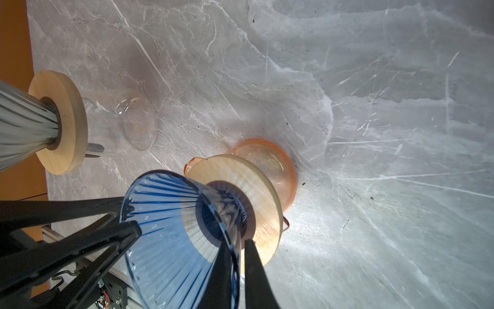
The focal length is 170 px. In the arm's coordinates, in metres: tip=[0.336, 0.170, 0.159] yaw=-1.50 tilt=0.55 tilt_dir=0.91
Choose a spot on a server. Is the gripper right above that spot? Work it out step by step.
Server: at (128, 126)
Going straight down, the gripper lands at: (263, 212)
Gap right in the picture ≈ -0.301 m
Gap up in the picture ≈ 0.066 m
Picture right, in the arm's axes = (cos(yaw), sin(yaw)) = (cos(-1.50), sin(-1.50)) = (0.071, -0.997)
Picture up, in the arm's axes = (-sin(yaw), cos(yaw)) = (0.997, 0.071)
Move = gap right * picture right + gap up * picture up = -0.301 * (0.071, -0.997) + 0.066 * (0.997, 0.071) = (0.044, 0.305) m
New position = tip + move = (0.336, 0.170) + (0.044, 0.305) = (0.380, 0.475) m
Length of the move = sqrt(0.044^2 + 0.305^2) = 0.308 m
Lined up (within 0.02 m)? 0.308 >= 0.02, so no
